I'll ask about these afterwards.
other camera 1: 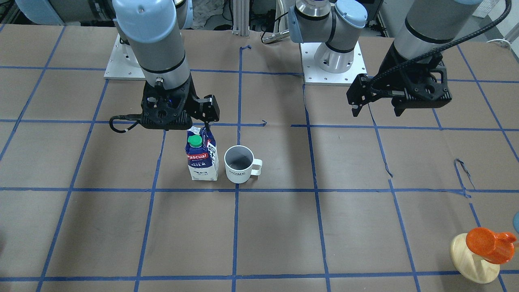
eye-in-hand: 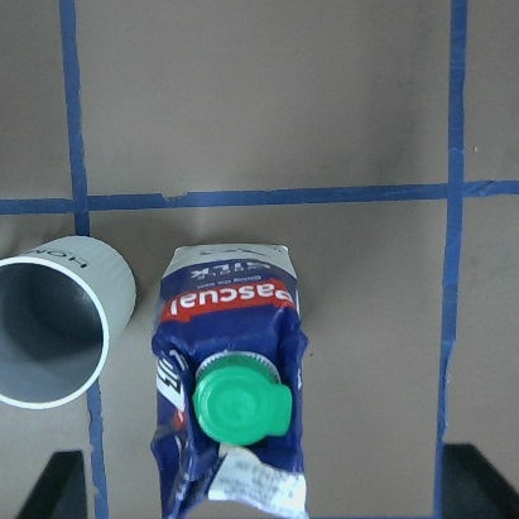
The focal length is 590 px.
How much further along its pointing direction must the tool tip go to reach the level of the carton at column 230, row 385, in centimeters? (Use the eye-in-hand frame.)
7.3 cm
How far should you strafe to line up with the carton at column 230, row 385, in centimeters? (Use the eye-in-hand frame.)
0.6 cm to the left
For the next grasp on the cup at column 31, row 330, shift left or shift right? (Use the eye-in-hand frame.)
left
